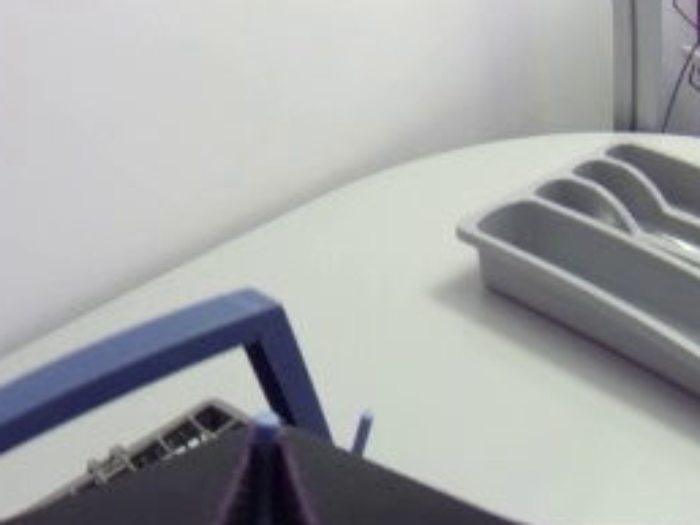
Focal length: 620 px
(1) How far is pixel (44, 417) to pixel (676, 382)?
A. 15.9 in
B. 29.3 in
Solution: A. 15.9 in
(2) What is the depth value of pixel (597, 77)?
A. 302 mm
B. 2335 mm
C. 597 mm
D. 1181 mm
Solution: D. 1181 mm
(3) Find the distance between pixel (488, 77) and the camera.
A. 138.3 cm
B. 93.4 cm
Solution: B. 93.4 cm
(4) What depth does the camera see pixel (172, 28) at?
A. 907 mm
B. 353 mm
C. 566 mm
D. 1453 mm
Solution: C. 566 mm
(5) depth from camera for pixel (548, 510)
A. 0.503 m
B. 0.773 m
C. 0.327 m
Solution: C. 0.327 m
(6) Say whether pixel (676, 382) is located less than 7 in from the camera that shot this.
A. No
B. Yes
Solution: A. No
